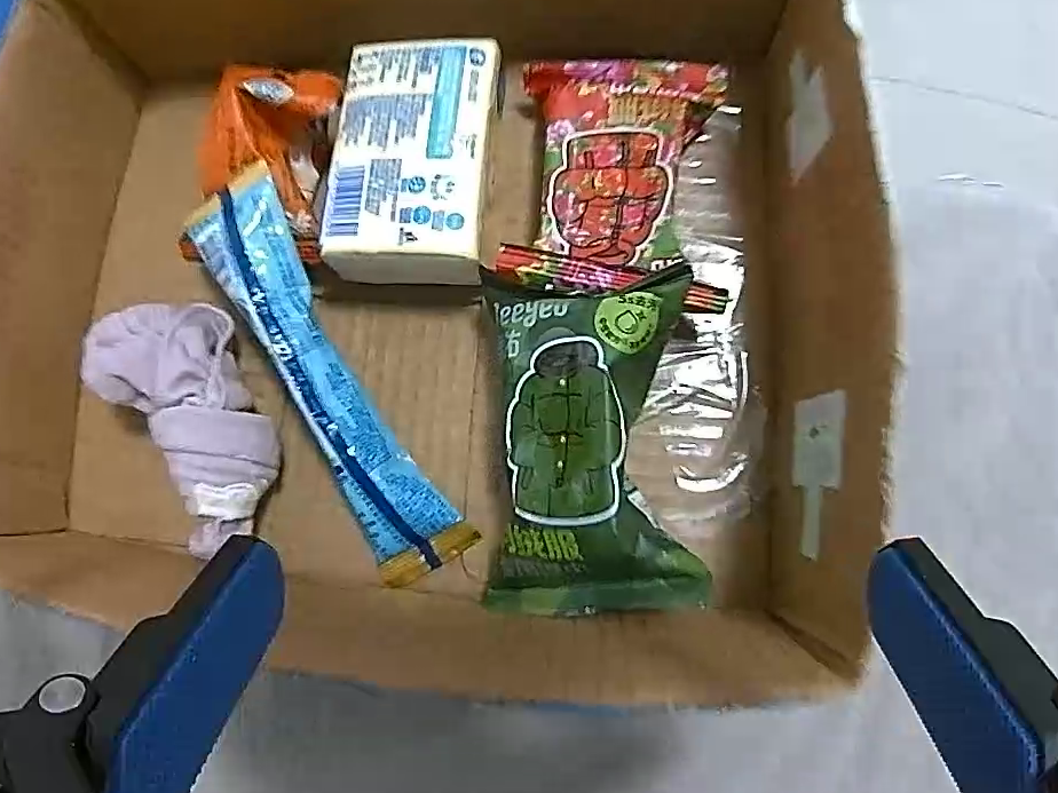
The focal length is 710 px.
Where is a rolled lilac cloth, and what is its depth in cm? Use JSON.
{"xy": [190, 412], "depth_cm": 27.8}
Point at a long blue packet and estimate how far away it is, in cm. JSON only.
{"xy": [328, 389], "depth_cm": 29.0}
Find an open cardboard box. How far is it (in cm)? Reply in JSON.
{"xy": [7, 204], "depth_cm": 26.7}
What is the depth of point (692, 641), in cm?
24.0
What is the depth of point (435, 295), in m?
0.34
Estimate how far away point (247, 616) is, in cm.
9.9
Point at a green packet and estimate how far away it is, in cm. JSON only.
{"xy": [579, 446], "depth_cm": 25.8}
